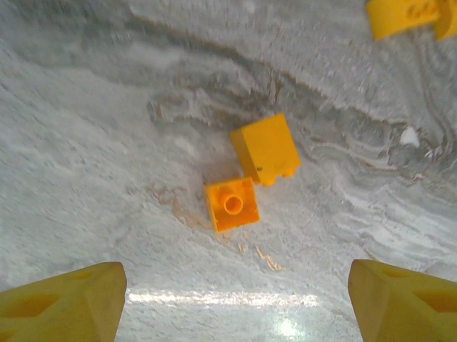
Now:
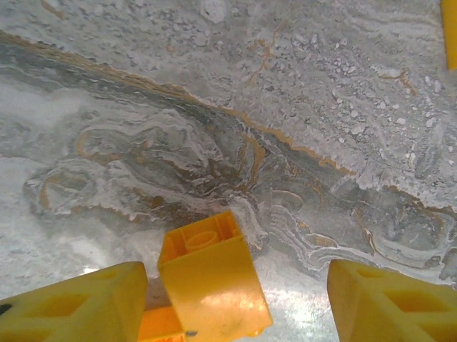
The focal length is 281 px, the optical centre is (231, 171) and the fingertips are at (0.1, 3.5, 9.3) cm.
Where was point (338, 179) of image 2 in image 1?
[323, 102]
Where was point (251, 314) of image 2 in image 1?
[290, 157]
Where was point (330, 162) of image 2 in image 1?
[317, 92]
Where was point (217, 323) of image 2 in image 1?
[273, 163]
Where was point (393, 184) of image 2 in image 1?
[354, 106]
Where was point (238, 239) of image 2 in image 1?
[282, 116]
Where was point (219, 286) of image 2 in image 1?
[273, 142]
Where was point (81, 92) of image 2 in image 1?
[180, 50]
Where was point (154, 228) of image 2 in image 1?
[222, 130]
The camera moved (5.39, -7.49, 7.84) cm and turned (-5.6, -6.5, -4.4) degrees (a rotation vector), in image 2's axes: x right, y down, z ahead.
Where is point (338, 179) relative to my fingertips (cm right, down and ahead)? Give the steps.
In image 1: (323, 102)
Lens distortion: small
Corrected for the turn = (323, 102) rotated by (5.6, 6.5, 4.4) degrees = (370, 77)
Shift in y = 77 - 179 = -102 px
Pixels from centre = 77 - 171 = -94 px
Depth = (focal length × move down - pixels from centre × move ahead) / shift = (281 × (-7.49) - (-94) × 7.84) / (-102) = (-2104.69 - (-736.96)) / (-102) = -1367.73 / (-102) = 13.4 cm
Right of the camera = (x - centre x) × depth / focal length = (338 - 231) × 13.4 / 281 = 5.1 cm
Down from the camera = (y - centre y) × depth / focal length = (179 - 171) × 13.4 / 281 = 0.4 cm
From the fingertips = (right, down, depth) - fingertips = (5.1, 0.4, 13.4) - (0.1, 3.5, 9.3) = (5.0, -3.1, 4.1) cm
Between the fingers? no
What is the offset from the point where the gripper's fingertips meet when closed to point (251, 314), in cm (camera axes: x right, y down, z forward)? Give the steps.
In image 1: (290, 157)
Lens distortion: small
Corrected for the turn = (290, 157) rotated by (5.6, 6.5, 4.4) degrees = (327, 134)
Shift in y = 134 - 314 = -180 px
Pixels from centre = 134 - 171 = -37 px
Depth = (focal length × move down - pixels from centre × move ahead) / shift = (281 × (-7.49) - (-37) × 7.84) / (-180) = (-2104.69 - (-290.08)) / (-180) = -1814.61 / (-180) = 10.1 cm
Right of the camera = (x - centre x) × depth / focal length = (251 - 231) × 10.1 / 281 = 0.7 cm
Down from the camera = (y - centre y) × depth / focal length = (314 - 171) × 10.1 / 281 = 5.1 cm
From the fingertips = (right, down, depth) - fingertips = (0.7, 5.1, 10.1) - (0.1, 3.5, 9.3) = (0.6, 1.6, 0.8) cm
Between the fingers? no
